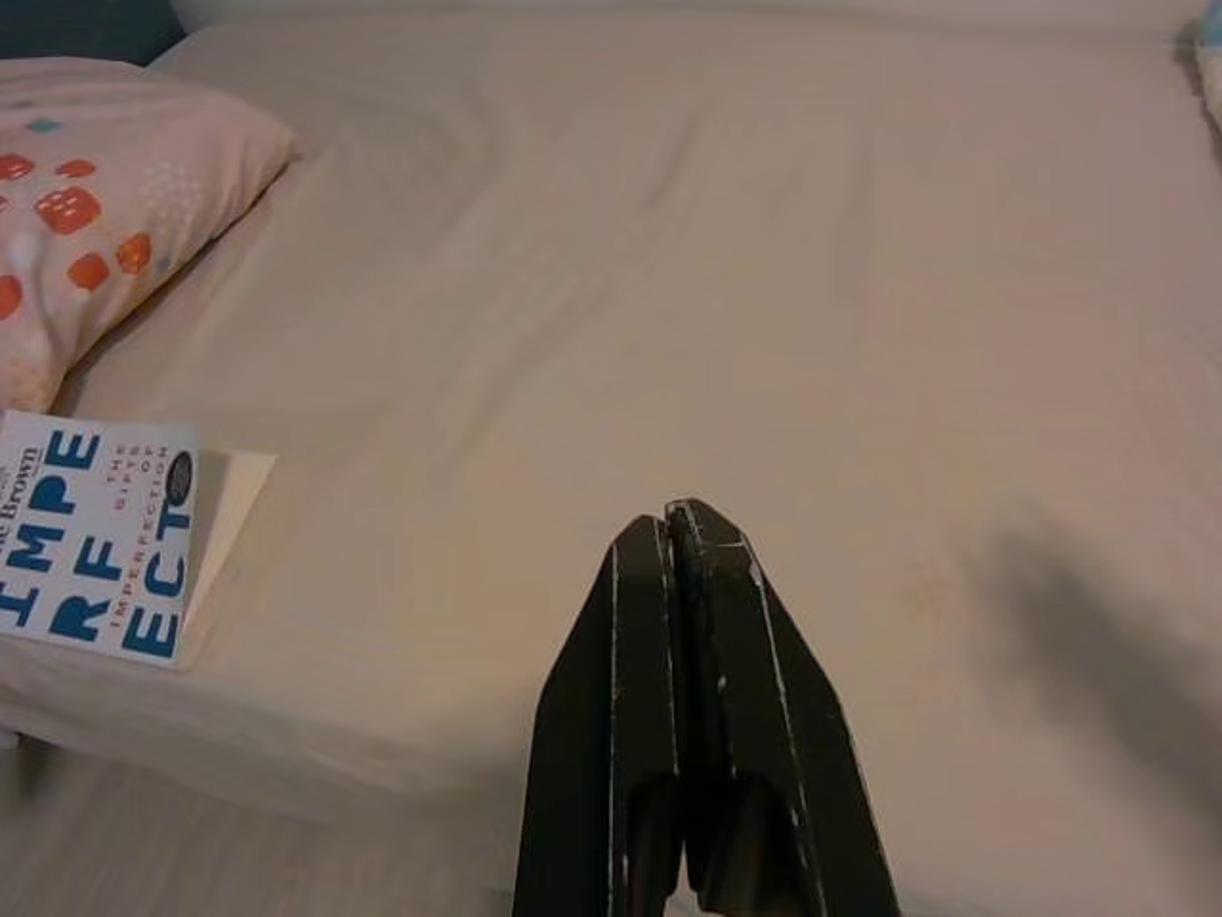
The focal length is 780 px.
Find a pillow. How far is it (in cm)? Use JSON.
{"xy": [128, 167], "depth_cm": 64.8}
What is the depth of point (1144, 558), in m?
0.43
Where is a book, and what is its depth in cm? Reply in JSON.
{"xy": [96, 495], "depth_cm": 49.8}
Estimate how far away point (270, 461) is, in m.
0.52
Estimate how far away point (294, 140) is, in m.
0.77
